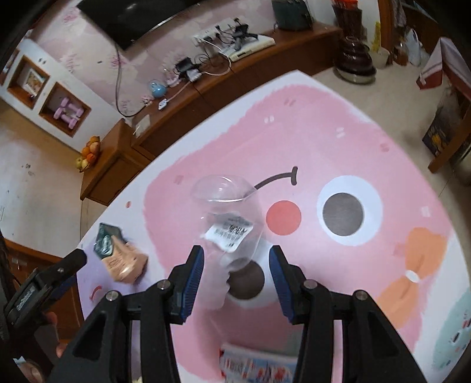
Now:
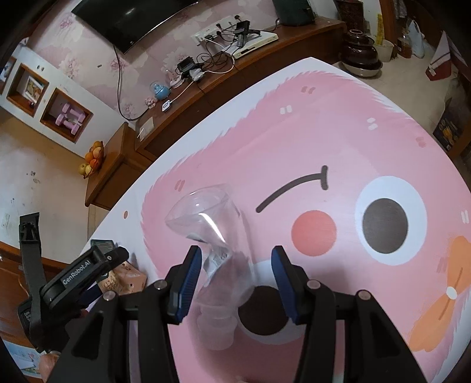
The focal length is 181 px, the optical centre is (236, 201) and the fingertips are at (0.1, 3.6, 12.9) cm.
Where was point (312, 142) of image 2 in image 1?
[288, 147]
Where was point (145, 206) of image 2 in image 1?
[147, 197]
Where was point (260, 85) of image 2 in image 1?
[250, 95]
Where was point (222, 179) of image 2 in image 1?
[214, 175]
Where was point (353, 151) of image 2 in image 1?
[320, 155]
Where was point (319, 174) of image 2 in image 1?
[290, 173]
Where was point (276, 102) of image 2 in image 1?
[262, 111]
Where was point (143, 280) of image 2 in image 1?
[144, 258]
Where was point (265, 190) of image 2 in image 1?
[248, 184]
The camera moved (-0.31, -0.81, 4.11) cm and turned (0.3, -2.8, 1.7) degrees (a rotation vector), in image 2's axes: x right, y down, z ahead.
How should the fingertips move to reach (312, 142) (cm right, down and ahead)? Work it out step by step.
In image 1: (288, 147)
Lens distortion: too large to triangulate
Estimated depth ≈ 14.1 cm
Right of the camera ≈ 6.6 cm
Down from the camera ≈ -5.1 cm
From the fingertips = (right, down, depth) - fingertips = (6.6, -5.1, 14.1) - (0.1, 3.6, 12.9) = (6.5, -8.7, 1.2) cm
Would closing now pinch that exact spot? no
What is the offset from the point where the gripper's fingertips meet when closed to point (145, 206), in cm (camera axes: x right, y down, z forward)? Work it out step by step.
In image 1: (147, 197)
Lens distortion: small
Corrected for the turn = (147, 197) rotated by (-0.3, 2.8, -1.7) degrees = (158, 200)
Parallax in x = 158 - 145 = 13 px
Pixels from centre = 158 - 236 = -78 px
Depth = (focal length · move right - pixels from centre · move ahead) / parallax = (181 · (-0.31) - (-78) · 4.11) / 13 = (-56.11 - (-320.58)) / 13 = 264.47 / 13 = 20.3 cm
Right of the camera ≈ -11.2 cm
Down from the camera ≈ 0.6 cm
From the fingertips = (right, down, depth) - fingertips = (-11.2, 0.6, 20.3) - (0.1, 3.6, 12.9) = (-11.3, -3.0, 7.4) cm
Would closing now pinch that exact spot? no
